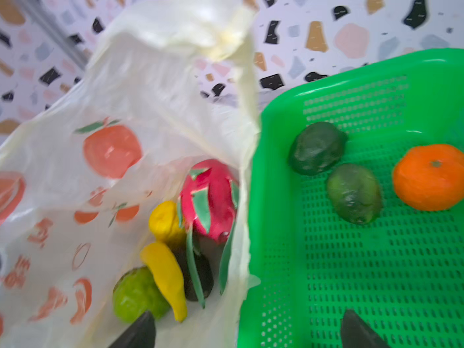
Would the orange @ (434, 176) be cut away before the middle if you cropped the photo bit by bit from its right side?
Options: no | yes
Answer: yes
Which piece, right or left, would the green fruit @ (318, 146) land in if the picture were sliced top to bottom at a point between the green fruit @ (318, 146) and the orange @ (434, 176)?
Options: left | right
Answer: left
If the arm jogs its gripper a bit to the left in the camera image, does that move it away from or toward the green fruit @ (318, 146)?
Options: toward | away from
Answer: away from
